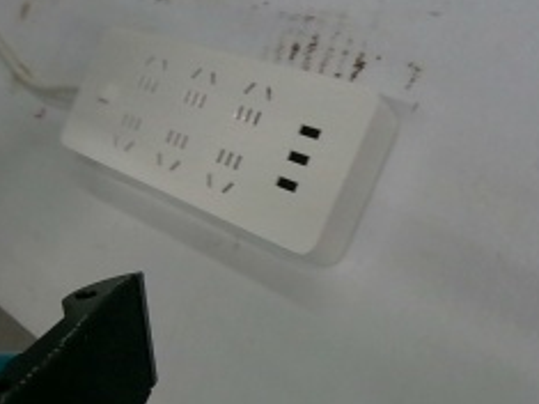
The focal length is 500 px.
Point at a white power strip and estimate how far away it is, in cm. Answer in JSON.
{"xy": [248, 136], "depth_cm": 26.1}
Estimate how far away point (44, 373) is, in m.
0.065
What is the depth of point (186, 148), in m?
0.279
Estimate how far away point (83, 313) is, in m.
0.078
